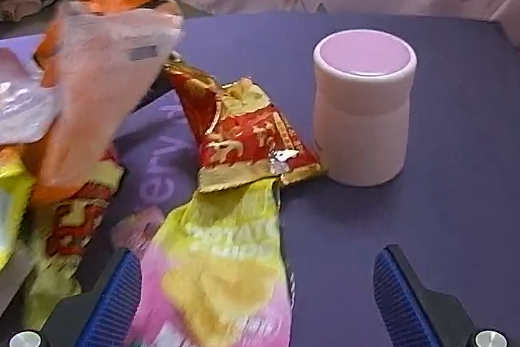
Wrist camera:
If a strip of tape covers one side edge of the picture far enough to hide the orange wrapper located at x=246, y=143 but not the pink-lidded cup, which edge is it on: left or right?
left
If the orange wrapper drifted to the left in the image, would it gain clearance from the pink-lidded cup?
yes
